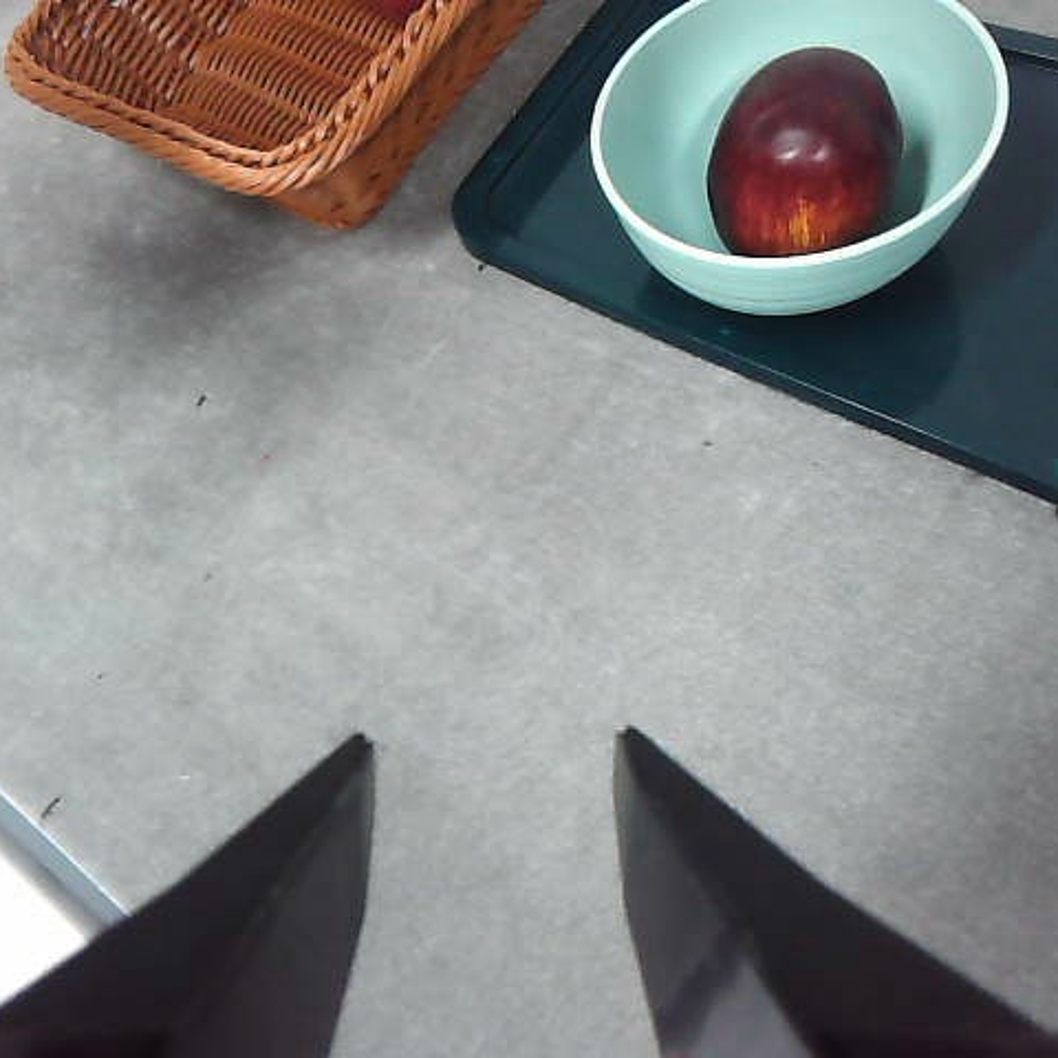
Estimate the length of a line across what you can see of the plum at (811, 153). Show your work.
Physical span ≈ 5.4 cm
Edge pixels: (713, 153), (898, 153)
Span in pixels = 898 − 713 = 185 px
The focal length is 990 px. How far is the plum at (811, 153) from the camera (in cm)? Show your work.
Depth = focal length × physical span / span in pixels = 990 × 5.4 / 185 = 28.9 cm
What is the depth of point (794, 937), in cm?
7.6
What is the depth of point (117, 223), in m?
0.45
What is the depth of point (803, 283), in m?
0.28
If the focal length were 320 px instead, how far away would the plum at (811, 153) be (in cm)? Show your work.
Depth = focal length × physical span / span in pixels = 320 × 5.4 / 185 = 9.3 cm
